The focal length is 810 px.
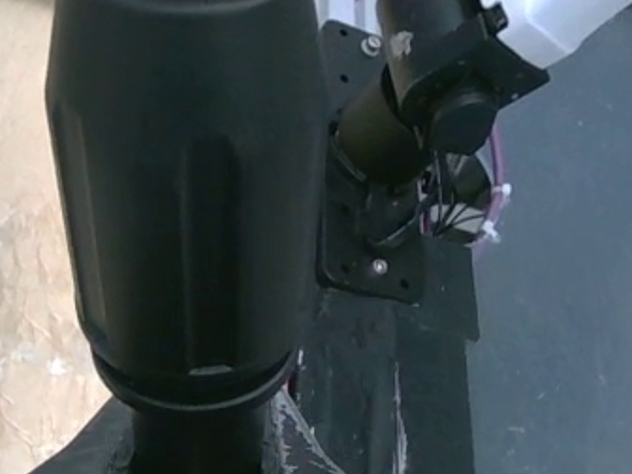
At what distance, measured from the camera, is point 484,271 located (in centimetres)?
53.7

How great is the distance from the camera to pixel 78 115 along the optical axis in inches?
2.43

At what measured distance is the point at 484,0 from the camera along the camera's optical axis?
390 mm

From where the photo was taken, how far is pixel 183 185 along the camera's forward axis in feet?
0.205

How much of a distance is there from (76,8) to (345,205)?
43.5cm

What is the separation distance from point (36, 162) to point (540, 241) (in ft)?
1.136

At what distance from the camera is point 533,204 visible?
592 mm

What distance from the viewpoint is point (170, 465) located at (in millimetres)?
85

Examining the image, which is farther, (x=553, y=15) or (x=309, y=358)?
(x=309, y=358)

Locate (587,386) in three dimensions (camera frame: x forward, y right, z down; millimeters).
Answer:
(538, 176, 98)

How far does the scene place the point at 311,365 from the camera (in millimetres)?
442

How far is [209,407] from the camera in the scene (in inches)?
3.10

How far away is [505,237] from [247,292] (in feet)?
1.671

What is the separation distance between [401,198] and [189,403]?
0.427 meters

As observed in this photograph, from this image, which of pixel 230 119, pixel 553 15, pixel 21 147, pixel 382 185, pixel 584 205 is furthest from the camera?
pixel 584 205

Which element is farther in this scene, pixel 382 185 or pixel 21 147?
pixel 382 185

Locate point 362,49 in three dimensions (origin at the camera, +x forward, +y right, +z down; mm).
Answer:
(564, 30, -128)

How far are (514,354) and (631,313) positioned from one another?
12.5 centimetres

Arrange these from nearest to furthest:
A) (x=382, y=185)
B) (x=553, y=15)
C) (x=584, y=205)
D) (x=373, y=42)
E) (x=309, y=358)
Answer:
(x=553, y=15), (x=309, y=358), (x=382, y=185), (x=373, y=42), (x=584, y=205)

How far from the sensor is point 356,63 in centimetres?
55.5

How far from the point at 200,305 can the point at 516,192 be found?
0.540m

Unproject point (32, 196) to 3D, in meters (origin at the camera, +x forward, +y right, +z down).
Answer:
(0.406, -0.146, -0.021)
